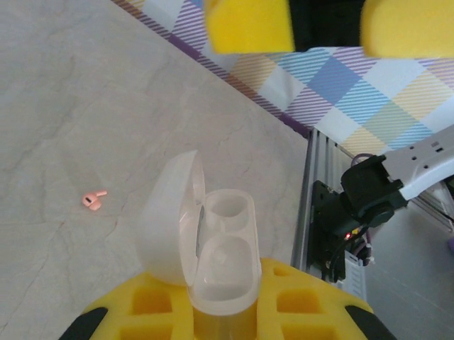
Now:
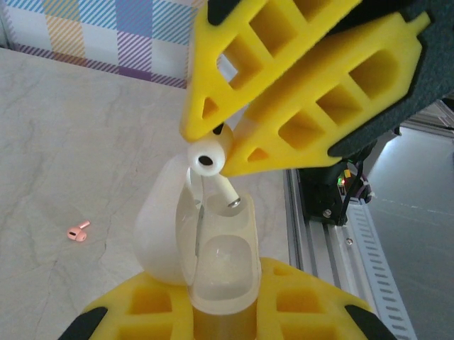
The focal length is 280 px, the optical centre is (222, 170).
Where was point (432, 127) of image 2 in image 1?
[434, 210]
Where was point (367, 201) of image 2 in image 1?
[364, 264]
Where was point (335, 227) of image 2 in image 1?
[332, 280]
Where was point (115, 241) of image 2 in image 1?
[126, 222]
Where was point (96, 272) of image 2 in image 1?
[100, 249]
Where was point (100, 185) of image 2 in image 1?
[126, 155]
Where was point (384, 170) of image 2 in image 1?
[386, 238]
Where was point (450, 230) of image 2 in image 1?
[429, 319]
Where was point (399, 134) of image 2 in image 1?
[406, 206]
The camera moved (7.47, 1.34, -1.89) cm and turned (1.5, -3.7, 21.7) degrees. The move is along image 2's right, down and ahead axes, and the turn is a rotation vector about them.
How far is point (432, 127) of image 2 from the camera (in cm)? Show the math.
In image 1: (434, 210)
Lens distortion: small
With the camera's turn undone = (434, 210) rotated by (-1.5, 3.7, -21.7) degrees = (465, 130)
Disparity in x = 465 - 432 = 33 px
Pixels from centre = 465 - 222 = 243 px
Depth = (focal length * move right - pixels from centre * move ahead) / disparity = (280 * 7.47 - 243 * (-1.89)) / 33 = (2091.6 - (-459.27)) / 33 = 2550.87 / 33 = 77.3 cm
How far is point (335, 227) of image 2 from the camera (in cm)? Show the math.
In image 1: (332, 280)
Lens distortion: small
With the camera's turn undone = (332, 280) rotated by (-1.5, 3.7, -21.7) degrees = (390, 238)
Disparity in x = 390 - 335 = 55 px
Pixels from centre = 390 - 222 = 168 px
Depth = (focal length * move right - pixels from centre * move ahead) / disparity = (280 * 7.47 - 168 * (-1.89)) / 55 = (2091.6 - (-317.52)) / 55 = 2409.12 / 55 = 43.8 cm
